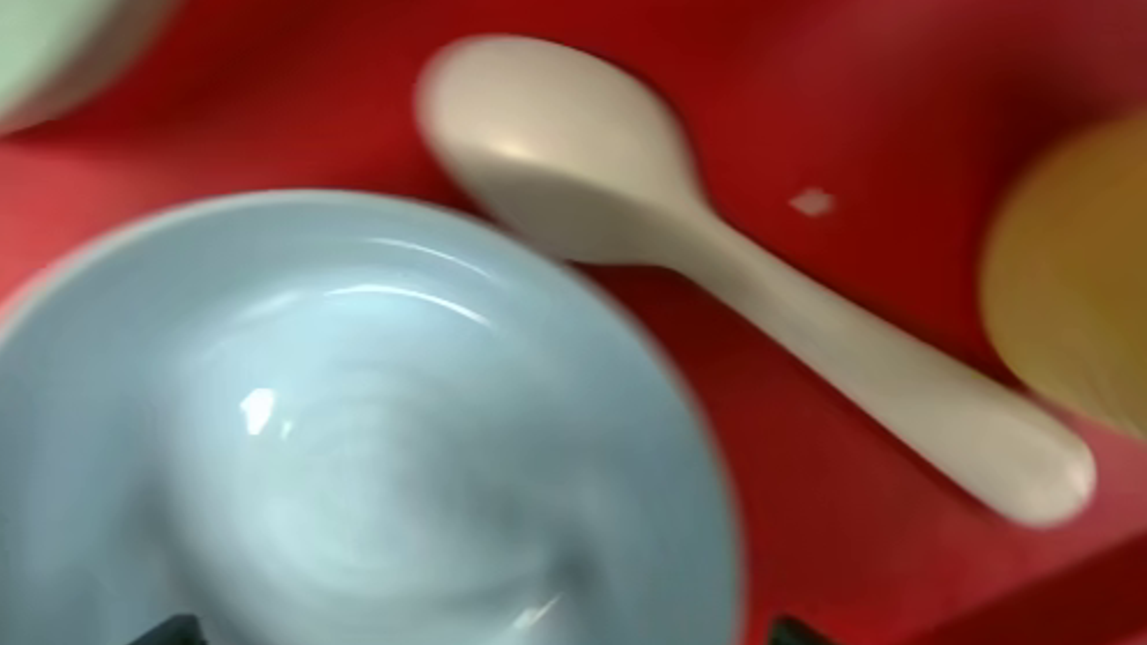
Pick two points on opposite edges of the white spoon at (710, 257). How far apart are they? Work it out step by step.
Real size ≈ 15.8 cm
Edge pixels: (442, 52), (1055, 521)
Size in pixels = √((1055 − 442)² + (521 − 52)²) = 772 px
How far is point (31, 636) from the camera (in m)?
0.12
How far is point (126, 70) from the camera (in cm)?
13.4
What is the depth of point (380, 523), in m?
0.15
